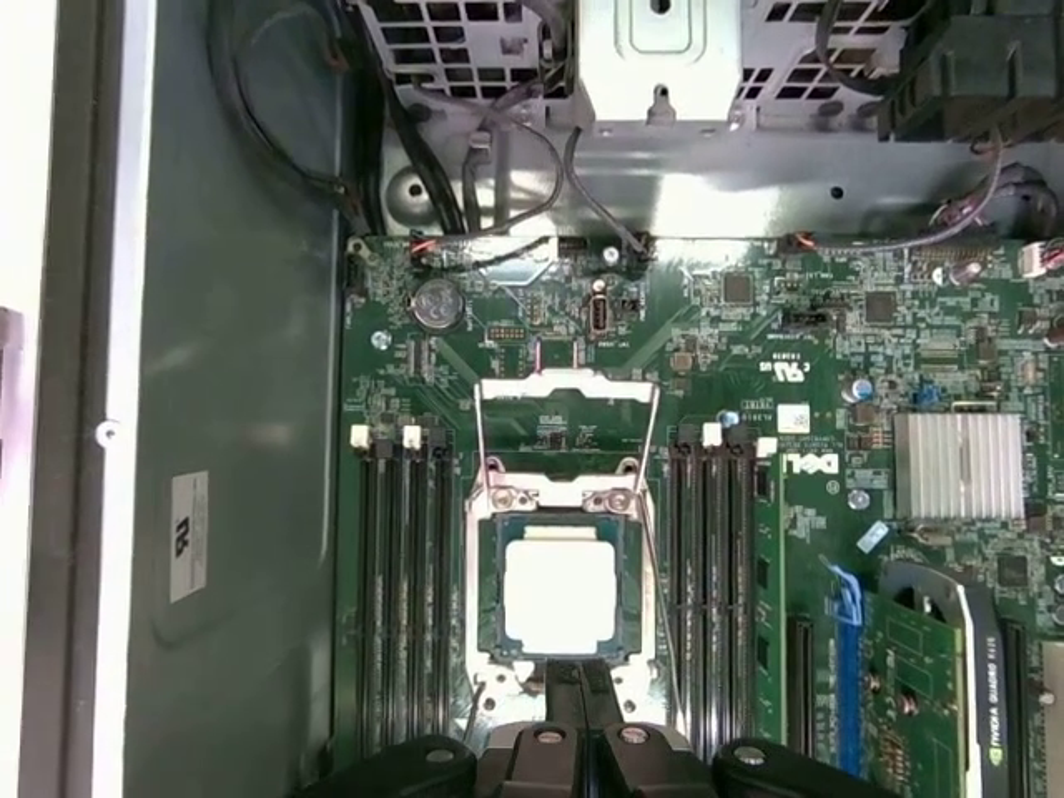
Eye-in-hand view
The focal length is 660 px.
Of the two, the white sticker at (190, 537) and the green circuit board at (699, 334), the farther is the green circuit board.
A gripper closing on the finned aluminium heat sink at (960, 467) needs an opening of about 4.6 cm.
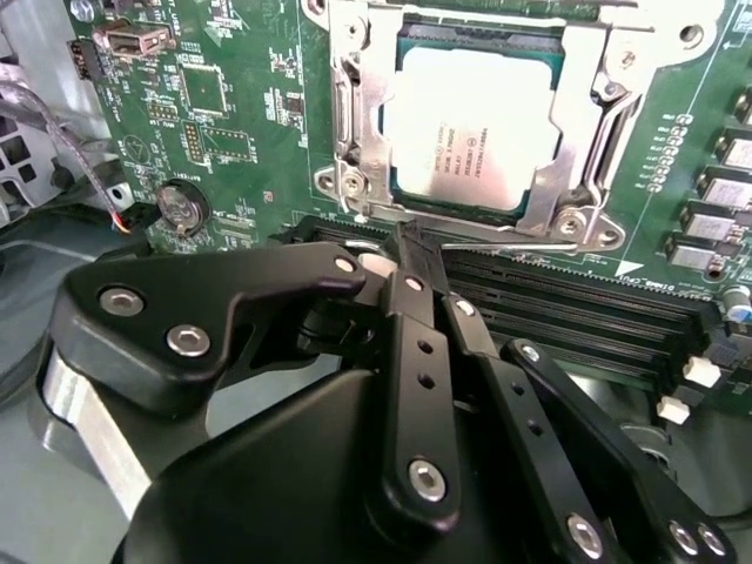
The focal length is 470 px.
Of the two, the thin metal locking lever at (517, 244) and the coin battery at (181, 207), the farther is the coin battery.
A gripper closing on the coin battery at (181, 207) needs an opening of about 2.2 cm.
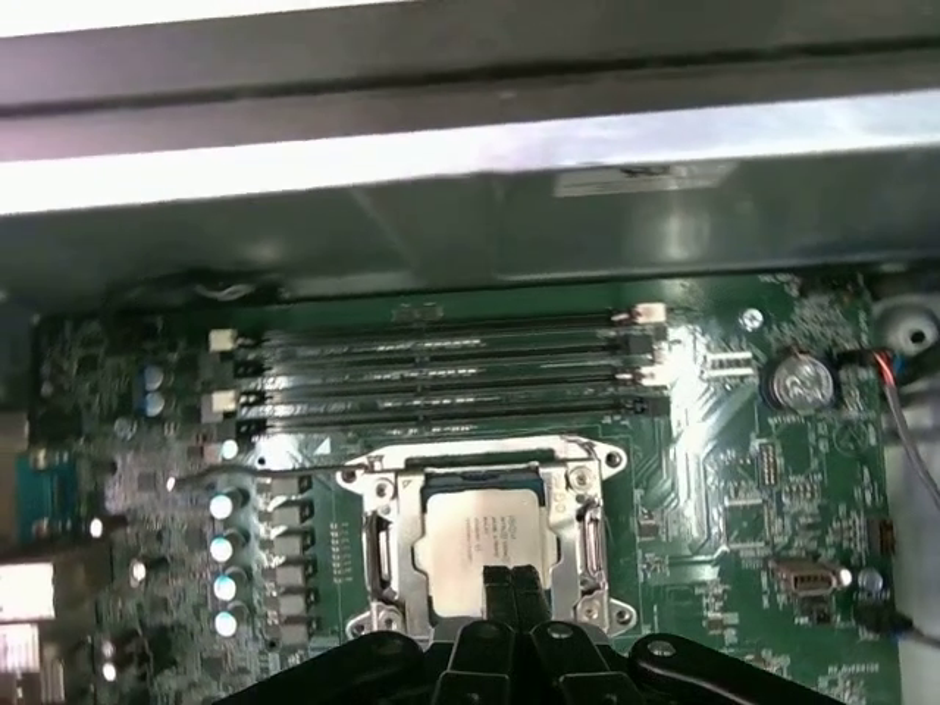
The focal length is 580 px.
A gripper closing on the round coin battery at (801, 382) needs an opening of about 2.4 cm.
